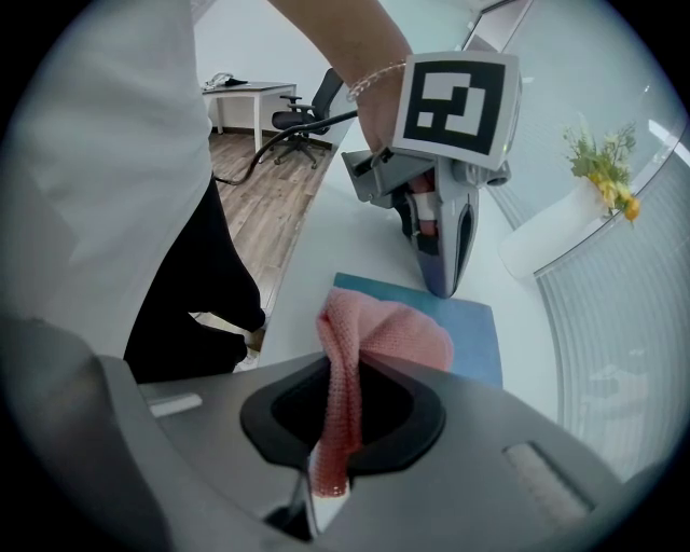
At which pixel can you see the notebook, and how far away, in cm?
(475, 337), 14.9 cm

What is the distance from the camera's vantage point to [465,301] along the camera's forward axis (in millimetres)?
172

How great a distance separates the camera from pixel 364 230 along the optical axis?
0.627 feet

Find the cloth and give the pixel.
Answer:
(347, 356)

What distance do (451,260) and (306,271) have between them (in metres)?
0.131

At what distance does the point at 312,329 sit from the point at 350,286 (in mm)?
49

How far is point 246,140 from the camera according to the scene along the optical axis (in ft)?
5.849

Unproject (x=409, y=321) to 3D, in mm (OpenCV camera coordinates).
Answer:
(53, 42, 127)

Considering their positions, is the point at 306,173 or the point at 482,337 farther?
the point at 306,173

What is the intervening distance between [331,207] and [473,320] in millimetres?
223

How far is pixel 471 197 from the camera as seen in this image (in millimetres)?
122

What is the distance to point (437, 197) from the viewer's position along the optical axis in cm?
9.0

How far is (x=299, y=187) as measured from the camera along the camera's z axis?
4.793 feet

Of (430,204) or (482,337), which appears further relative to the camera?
(482,337)

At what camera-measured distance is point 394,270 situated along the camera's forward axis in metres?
0.173

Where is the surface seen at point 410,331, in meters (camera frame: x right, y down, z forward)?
(0.053, 0.048, 0.122)

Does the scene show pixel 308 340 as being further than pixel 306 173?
No

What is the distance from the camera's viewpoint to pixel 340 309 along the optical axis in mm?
101

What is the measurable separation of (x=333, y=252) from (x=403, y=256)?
0.085 metres
